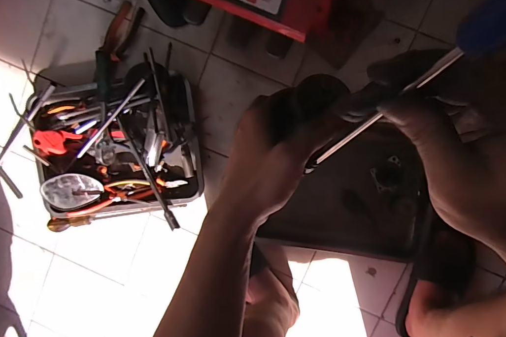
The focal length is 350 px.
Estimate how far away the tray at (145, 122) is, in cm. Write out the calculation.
Edges: (32, 149), (196, 125)
Physical size ≈ 38.3 cm
Size in pixels = sqrt((196 - 32)^2 + (149 - 125)^2) = 166 px
Distance from the camera = focal length * physical size / size in pixels = 350 * 38.3 / 166 = 80.8 cm
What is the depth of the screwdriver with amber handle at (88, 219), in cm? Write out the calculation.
Edges: (47, 222), (173, 212)
Physical size ≈ 30.5 cm
Size in pixels = sqrt((173 - 47)^2 + (222 - 212)^2) = 126 px
Distance from the camera = focal length * physical size / size in pixels = 350 * 30.5 / 126 = 84.7 cm
